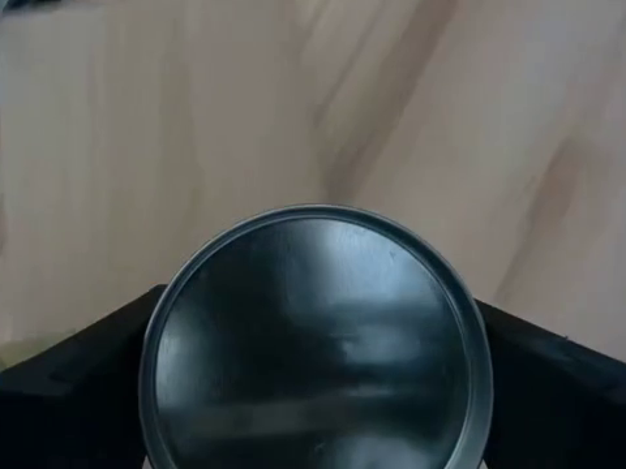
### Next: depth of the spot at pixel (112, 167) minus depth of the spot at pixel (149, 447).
17.8 centimetres

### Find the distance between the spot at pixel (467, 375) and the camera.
8.1 centimetres

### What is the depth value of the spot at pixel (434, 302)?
8.4 centimetres

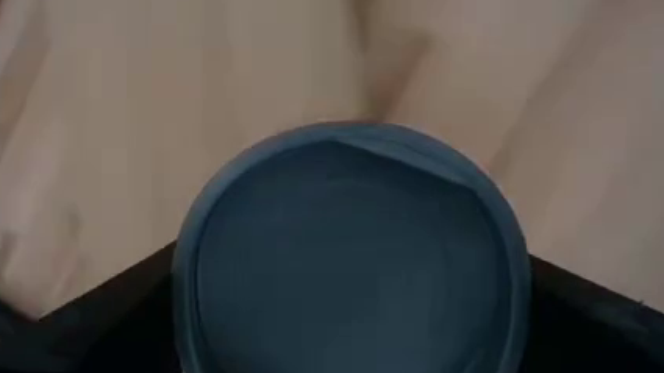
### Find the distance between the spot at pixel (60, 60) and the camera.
31.7 centimetres

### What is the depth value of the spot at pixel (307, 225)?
9.5 centimetres

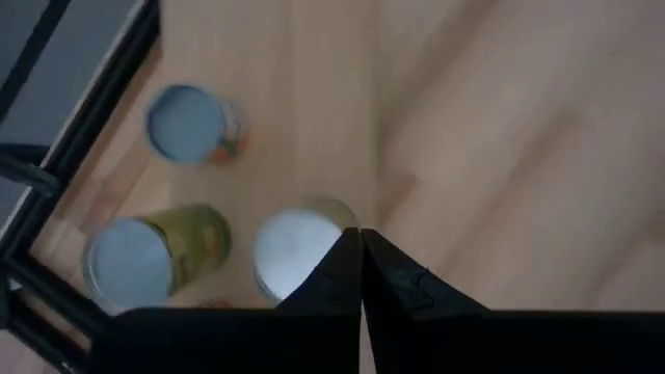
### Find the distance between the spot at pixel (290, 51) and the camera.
30.2 centimetres

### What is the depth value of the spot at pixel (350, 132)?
30.1 centimetres

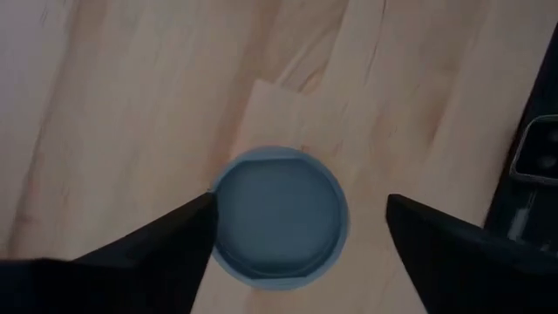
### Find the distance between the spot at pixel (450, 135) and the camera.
21.2 centimetres

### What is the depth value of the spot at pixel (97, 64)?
20.5 centimetres

